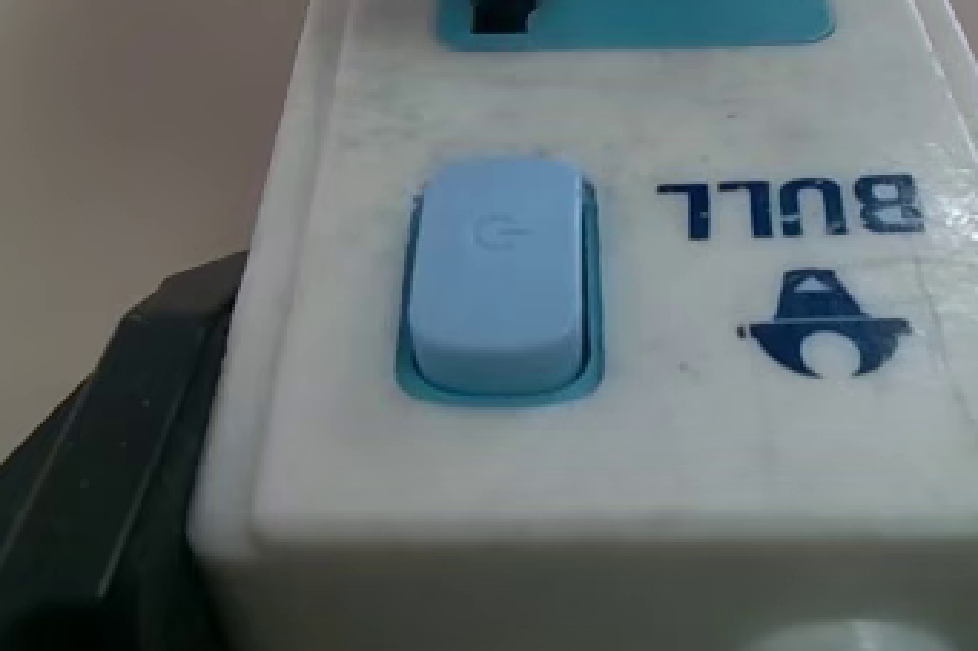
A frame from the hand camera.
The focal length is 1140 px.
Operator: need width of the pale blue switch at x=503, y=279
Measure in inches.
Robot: 0.4 inches
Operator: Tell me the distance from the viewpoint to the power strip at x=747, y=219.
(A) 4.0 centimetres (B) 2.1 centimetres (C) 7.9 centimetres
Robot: C
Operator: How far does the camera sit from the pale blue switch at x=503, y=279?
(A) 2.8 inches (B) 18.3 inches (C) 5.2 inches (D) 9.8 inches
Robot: A
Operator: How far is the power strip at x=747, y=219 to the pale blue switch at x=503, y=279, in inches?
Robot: 0.7 inches
